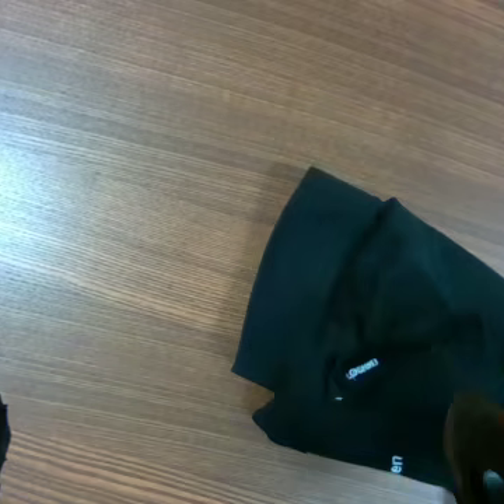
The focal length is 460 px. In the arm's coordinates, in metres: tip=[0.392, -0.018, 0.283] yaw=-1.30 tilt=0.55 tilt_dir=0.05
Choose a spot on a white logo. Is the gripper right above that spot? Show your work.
White logo: at (356, 371)
Spot straight below the gripper: (183, 319)
Offset right in the picture: about 0.142 m
Offset up in the picture: about -0.041 m
Picture right, in the arm's axes = (cos(yaw), sin(yaw)) = (cos(-1.30), sin(-1.30)) = (0.267, -0.964)
Picture up, in the arm's axes = (-sin(yaw), cos(yaw)) = (0.964, 0.267)
Move = offset right * picture right + offset up * picture up = 0.142 * (0.267, -0.964) + (-0.041) * (0.964, 0.267) = (-0.002, -0.148) m
Target = tip + move = (0.392, -0.018) + (-0.002, -0.148) = (0.390, -0.166) m
Distance to move = sqrt((-0.002)^2 + (-0.148)^2) = 0.148 m
Lined up (within 0.02 m)? 0.148 >= 0.02, so no
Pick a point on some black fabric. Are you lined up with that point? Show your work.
Black fabric: at (374, 291)
Spot straight below the gripper: (183, 319)
Offset right in the picture: about 0.157 m
Offset up in the picture: about 0.025 m
Picture right, in the arm's axes = (cos(yaw), sin(yaw)) = (cos(-1.30), sin(-1.30)) = (0.267, -0.964)
Picture up, in the arm's axes = (-sin(yaw), cos(yaw)) = (0.964, 0.267)
Move = offset right * picture right + offset up * picture up = 0.157 * (0.267, -0.964) + 0.025 * (0.964, 0.267) = (0.066, -0.145) m
Target = tip + move = (0.392, -0.018) + (0.066, -0.145) = (0.458, -0.163) m
Distance to move = sqrt(0.066^2 + (-0.145)^2) = 0.159 m
Lined up (within 0.02 m)? 0.159 >= 0.02, so no
